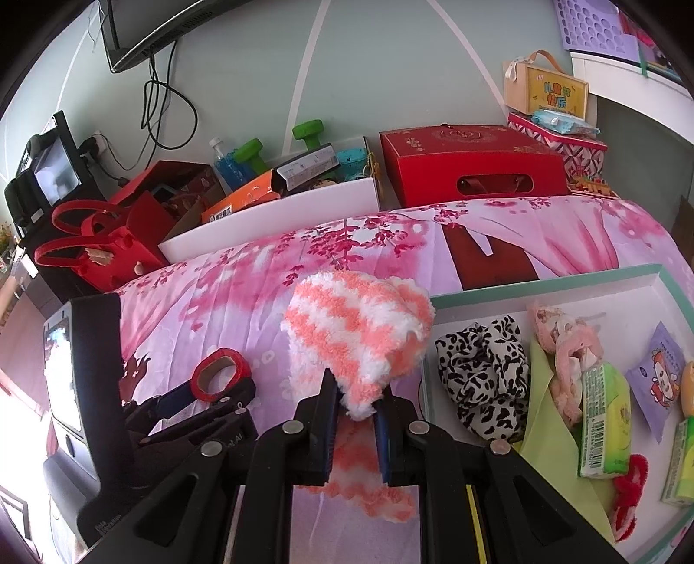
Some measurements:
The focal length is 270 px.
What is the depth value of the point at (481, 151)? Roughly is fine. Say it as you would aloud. thirty-four centimetres
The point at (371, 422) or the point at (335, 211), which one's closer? the point at (371, 422)
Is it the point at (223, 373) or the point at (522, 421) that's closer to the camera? the point at (522, 421)
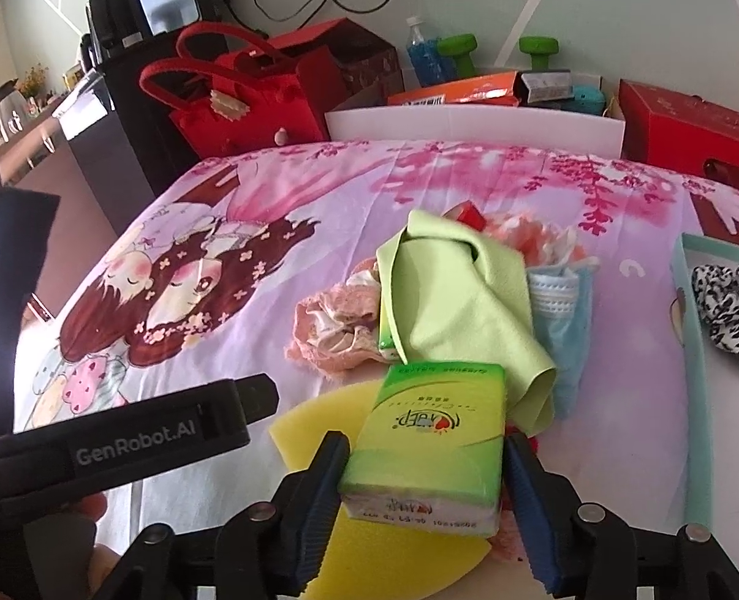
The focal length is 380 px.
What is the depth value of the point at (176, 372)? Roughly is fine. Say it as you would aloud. twenty-five centimetres
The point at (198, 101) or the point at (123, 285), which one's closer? the point at (123, 285)
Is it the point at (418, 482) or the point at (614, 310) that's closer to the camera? the point at (418, 482)
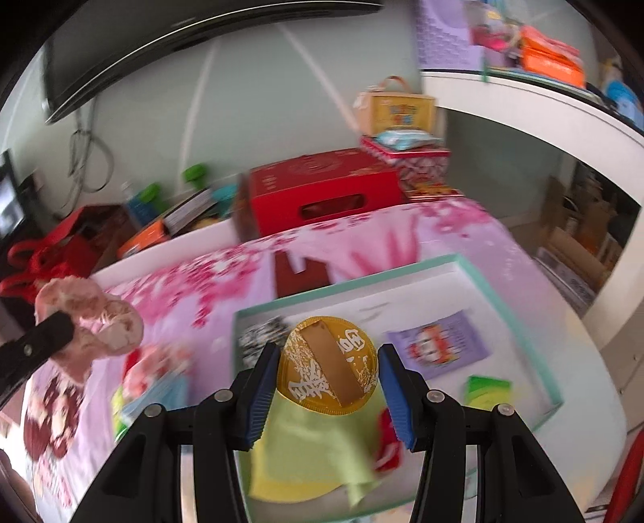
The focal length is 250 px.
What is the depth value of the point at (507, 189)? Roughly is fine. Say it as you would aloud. ninety-one centimetres
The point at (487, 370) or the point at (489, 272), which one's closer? the point at (487, 370)
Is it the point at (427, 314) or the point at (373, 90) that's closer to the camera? the point at (427, 314)
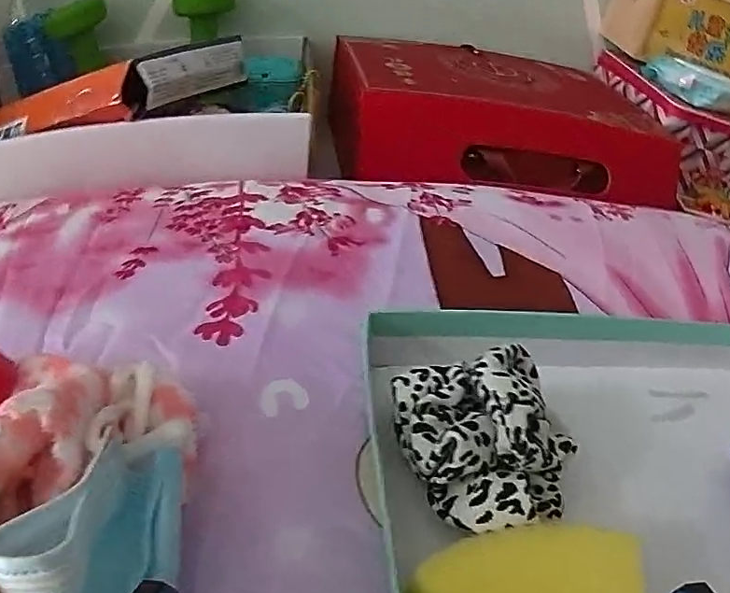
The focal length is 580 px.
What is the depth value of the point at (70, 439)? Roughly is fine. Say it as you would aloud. fourteen centimetres
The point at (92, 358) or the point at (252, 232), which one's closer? the point at (92, 358)
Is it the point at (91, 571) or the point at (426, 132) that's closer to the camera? the point at (91, 571)
